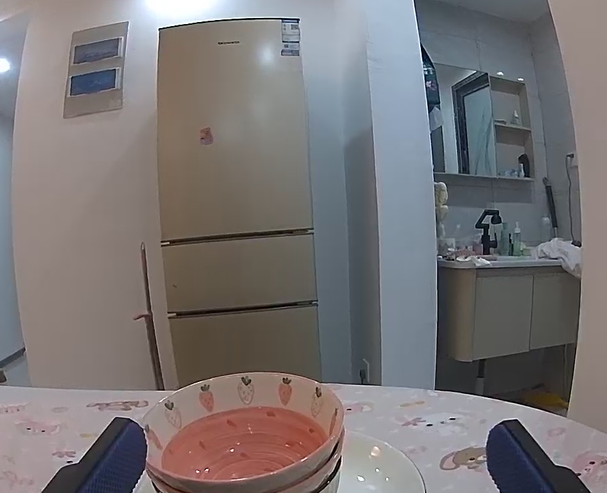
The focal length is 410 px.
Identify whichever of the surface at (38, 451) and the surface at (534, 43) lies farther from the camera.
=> The surface at (534, 43) is deeper.
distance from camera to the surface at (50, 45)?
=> Estimated at 1.70 meters.
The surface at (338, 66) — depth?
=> About 1.89 meters.
